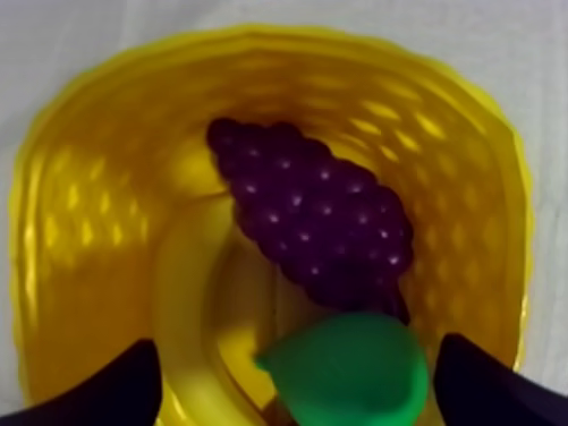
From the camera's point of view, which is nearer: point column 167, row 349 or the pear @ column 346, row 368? pear @ column 346, row 368
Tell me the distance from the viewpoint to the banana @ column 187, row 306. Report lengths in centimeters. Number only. 23.0
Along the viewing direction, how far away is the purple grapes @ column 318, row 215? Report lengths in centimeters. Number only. 20.7
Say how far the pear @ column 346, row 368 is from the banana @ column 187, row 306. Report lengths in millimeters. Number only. 95
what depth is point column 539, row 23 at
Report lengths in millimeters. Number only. 242
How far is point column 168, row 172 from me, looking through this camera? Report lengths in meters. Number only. 0.225
